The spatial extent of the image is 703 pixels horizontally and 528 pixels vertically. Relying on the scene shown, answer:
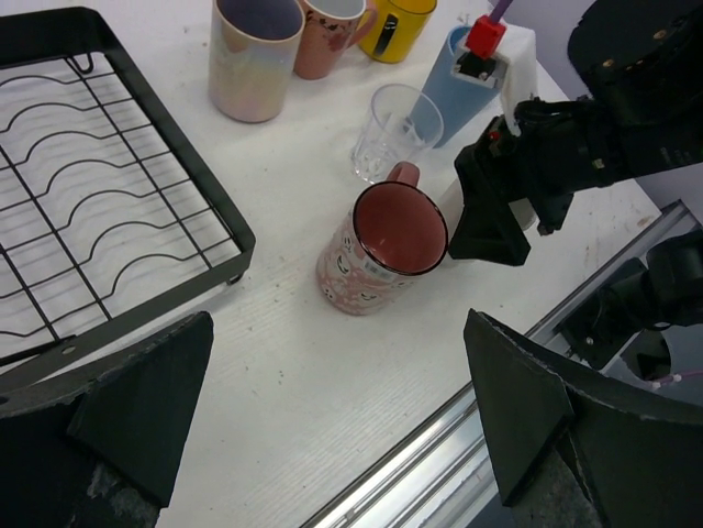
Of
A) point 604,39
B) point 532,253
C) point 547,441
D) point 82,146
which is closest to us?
point 547,441

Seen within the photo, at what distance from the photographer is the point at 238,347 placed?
38.6 centimetres

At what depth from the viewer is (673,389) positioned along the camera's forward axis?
0.547 m

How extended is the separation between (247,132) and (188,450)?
0.327 meters

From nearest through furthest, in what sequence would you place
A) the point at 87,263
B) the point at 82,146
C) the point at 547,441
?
the point at 547,441, the point at 87,263, the point at 82,146

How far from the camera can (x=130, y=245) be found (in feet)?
1.264

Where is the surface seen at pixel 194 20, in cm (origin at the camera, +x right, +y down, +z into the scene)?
(-19.7, -29.8, 51.2)

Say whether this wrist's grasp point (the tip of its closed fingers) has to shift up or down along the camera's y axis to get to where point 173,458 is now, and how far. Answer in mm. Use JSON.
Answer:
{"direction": "down", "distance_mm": 28}

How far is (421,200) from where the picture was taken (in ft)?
1.235

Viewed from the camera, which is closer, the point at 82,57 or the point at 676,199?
the point at 82,57

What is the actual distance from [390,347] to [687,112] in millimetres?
301

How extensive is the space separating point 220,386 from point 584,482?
0.344 metres

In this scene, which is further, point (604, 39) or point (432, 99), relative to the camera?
point (432, 99)

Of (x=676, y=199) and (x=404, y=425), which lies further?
(x=676, y=199)

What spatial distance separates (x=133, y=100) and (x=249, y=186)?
14.8cm

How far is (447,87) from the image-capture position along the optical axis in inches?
18.72

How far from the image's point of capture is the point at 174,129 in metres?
0.385

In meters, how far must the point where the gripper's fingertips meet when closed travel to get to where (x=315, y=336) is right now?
0.271

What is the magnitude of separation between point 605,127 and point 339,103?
346 millimetres

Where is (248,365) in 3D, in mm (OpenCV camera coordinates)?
(-98, 88, 383)

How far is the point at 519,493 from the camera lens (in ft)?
0.317

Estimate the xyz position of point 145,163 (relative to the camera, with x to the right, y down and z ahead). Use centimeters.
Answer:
(-20.9, -10.2, 41.9)

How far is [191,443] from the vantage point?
0.344 m

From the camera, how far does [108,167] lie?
405 mm

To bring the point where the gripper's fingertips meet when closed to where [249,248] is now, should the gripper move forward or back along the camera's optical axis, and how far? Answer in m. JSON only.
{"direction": "forward", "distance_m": 0.199}

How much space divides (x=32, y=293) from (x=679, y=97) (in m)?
0.457

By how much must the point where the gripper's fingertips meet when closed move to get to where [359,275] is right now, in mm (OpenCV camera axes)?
(9, -18, 208)
